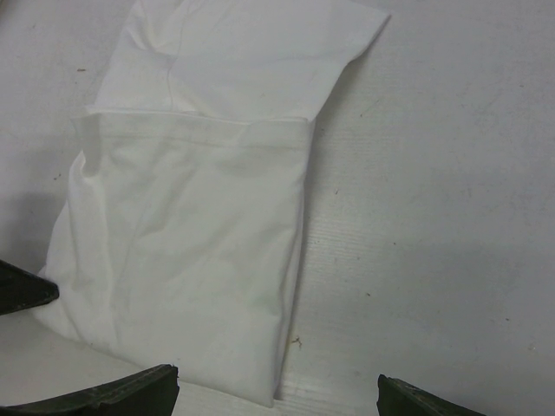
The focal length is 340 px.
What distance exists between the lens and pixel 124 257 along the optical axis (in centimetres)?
28.7

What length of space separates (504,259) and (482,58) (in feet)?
0.438

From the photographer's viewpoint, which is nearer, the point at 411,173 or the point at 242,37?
the point at 411,173

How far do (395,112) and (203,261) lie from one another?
0.180 metres

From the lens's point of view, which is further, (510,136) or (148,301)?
(148,301)

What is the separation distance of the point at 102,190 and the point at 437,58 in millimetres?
286

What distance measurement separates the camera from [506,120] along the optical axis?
21.9 cm

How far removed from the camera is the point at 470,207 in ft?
0.721

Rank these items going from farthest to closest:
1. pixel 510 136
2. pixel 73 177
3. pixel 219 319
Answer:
pixel 73 177
pixel 219 319
pixel 510 136

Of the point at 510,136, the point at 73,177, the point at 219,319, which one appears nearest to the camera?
the point at 510,136

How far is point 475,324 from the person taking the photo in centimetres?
21.3

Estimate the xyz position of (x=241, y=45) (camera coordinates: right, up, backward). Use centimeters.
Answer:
(-2.8, 13.1, -27.5)

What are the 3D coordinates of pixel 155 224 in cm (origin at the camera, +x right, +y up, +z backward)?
(-9.9, -1.4, -28.2)

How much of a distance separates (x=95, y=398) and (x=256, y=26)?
0.271 m

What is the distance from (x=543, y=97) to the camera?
21.4 centimetres

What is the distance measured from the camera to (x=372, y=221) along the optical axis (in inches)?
9.28

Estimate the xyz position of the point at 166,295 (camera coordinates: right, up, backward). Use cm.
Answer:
(-8.7, -7.2, -27.3)

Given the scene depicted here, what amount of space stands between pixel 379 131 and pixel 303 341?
0.157 metres

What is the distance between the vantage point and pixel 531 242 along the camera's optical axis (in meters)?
0.209

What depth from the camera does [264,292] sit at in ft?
0.824

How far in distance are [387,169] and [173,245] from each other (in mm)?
175

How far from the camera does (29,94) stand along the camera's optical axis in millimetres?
336
